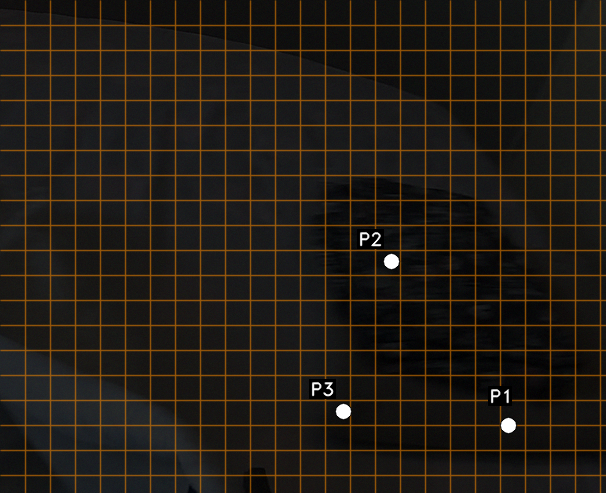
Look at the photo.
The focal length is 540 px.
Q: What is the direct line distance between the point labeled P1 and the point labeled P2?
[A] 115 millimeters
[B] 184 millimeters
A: [B]
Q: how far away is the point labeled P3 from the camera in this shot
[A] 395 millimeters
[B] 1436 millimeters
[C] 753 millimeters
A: [A]
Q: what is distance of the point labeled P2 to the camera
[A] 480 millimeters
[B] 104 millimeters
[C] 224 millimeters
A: [A]
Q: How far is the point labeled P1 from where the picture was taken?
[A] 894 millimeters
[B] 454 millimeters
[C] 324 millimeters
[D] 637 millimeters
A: [B]
